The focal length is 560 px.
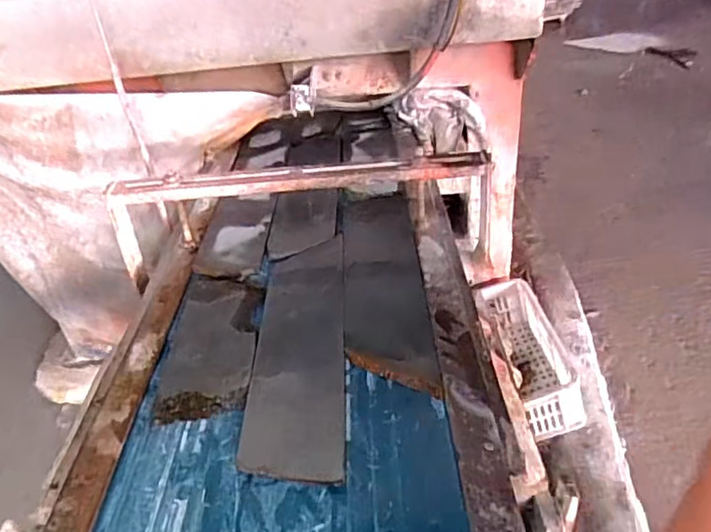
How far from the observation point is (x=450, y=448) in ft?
1.836

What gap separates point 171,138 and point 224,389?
26.38 inches

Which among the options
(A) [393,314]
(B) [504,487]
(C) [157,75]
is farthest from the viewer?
(C) [157,75]

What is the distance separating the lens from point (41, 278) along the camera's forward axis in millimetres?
1343

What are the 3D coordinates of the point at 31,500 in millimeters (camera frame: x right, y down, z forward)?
(-727, 526, 1257)

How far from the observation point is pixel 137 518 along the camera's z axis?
21.01 inches

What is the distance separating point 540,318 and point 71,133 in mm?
1048

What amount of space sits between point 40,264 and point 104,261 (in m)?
0.165

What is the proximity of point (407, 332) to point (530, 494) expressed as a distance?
0.776ft

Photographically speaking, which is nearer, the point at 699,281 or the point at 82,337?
the point at 82,337

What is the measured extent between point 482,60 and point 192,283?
0.718 m

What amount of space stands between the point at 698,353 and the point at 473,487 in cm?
116.2

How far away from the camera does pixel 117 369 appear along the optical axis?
2.261ft

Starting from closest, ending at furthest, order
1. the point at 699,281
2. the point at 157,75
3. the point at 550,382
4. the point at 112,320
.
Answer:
the point at 157,75, the point at 550,382, the point at 112,320, the point at 699,281

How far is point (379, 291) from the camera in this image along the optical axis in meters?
0.807

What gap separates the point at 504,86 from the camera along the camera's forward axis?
112.1 centimetres

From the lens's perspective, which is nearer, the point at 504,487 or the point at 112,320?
the point at 504,487

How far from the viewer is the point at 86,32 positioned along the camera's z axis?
94.6 centimetres

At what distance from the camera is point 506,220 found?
134.7 cm

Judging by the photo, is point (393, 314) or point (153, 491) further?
point (393, 314)

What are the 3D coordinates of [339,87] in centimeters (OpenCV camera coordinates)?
(-3.2, -36.2, 113.7)

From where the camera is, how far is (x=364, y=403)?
2.025ft

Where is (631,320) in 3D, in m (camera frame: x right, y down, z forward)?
(0.758, 0.151, 1.541)
